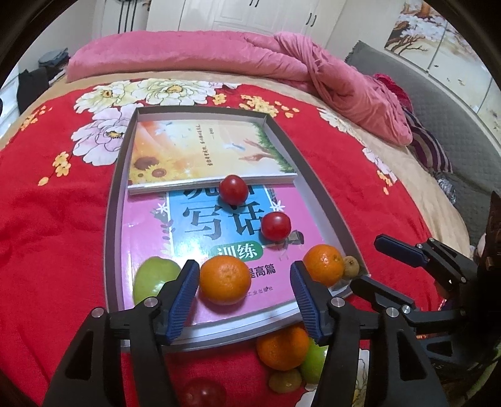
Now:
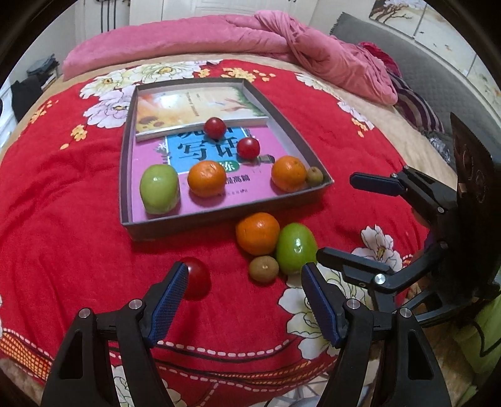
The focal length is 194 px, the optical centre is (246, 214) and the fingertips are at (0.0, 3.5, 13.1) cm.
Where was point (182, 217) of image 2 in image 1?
[192, 342]
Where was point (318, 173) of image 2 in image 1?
[355, 265]
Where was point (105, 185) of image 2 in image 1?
[86, 255]
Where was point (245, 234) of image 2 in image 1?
[271, 356]
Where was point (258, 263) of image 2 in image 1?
[282, 382]
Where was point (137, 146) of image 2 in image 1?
[129, 203]
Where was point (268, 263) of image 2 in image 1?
[292, 380]
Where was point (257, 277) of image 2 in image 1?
[278, 391]
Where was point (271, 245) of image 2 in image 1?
[298, 363]
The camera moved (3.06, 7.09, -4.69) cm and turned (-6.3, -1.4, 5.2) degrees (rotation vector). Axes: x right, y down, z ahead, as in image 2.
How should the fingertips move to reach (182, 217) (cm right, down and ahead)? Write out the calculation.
In image 1: (192, 342)
Lens distortion: too large to triangulate
Depth ≈ 14.9 cm
Right of the camera ≈ -5.1 cm
Down from the camera ≈ 0.3 cm
From the fingertips = (right, down, depth) − fingertips = (-5.1, 0.3, 14.9) − (0.0, 3.5, 13.1) = (-5.1, -3.2, 1.8) cm
Between the fingers? no
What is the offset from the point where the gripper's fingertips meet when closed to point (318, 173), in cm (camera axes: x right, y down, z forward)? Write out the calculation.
In image 1: (355, 265)
Lens distortion: too large to triangulate
Depth ≈ 21.2 cm
Right of the camera ≈ 8.5 cm
Down from the camera ≈ -4.8 cm
From the fingertips = (right, down, depth) − fingertips = (8.5, -4.8, 21.2) − (0.0, 3.5, 13.1) = (8.5, -8.3, 8.1) cm
Between the fingers? no
